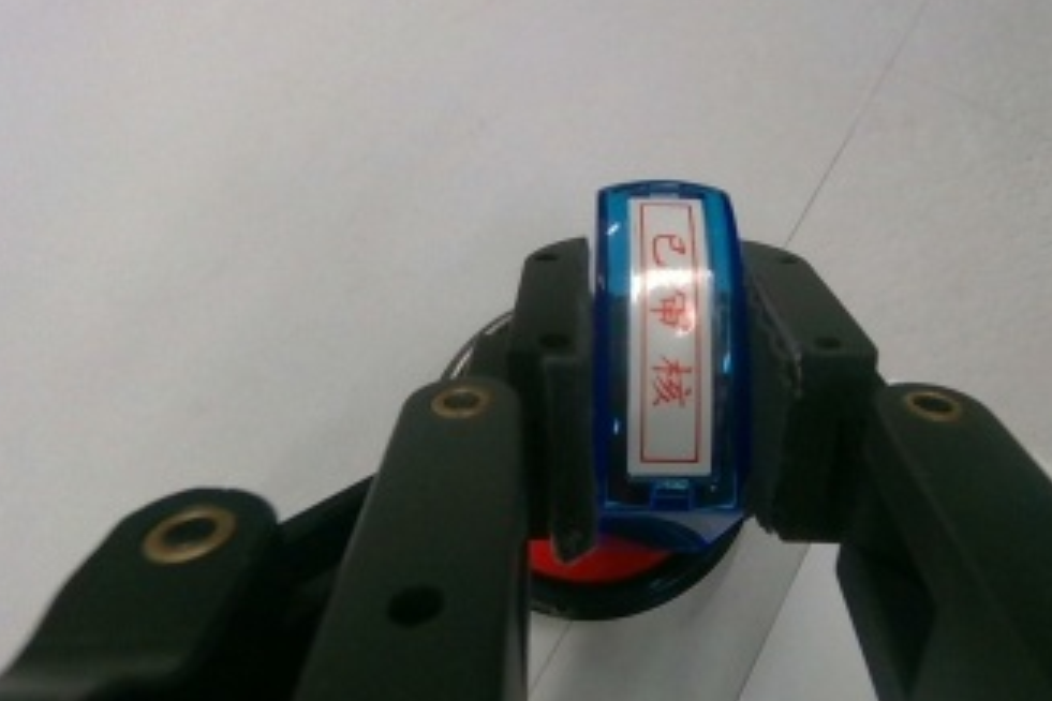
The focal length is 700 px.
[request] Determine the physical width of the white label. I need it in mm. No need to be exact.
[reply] 12 mm
